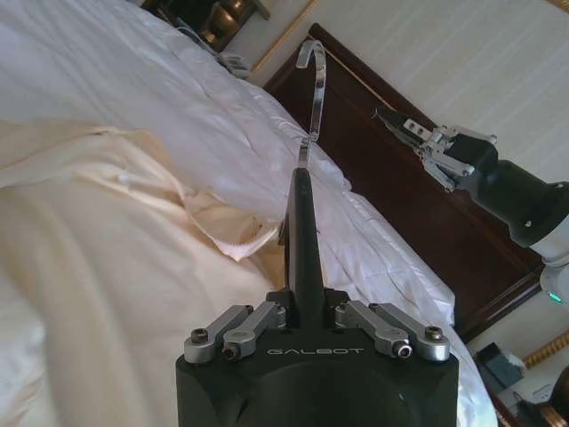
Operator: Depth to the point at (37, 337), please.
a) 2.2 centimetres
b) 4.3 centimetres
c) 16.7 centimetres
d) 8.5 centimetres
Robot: c)
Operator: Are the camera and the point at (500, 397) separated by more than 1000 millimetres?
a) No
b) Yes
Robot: b)
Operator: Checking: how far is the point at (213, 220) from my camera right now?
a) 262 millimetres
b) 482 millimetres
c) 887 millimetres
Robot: b)
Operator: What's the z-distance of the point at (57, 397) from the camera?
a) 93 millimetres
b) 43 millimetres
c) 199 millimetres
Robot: c)
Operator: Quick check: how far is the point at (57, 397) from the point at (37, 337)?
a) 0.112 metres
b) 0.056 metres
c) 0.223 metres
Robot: b)
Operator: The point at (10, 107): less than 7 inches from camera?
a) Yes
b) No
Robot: b)
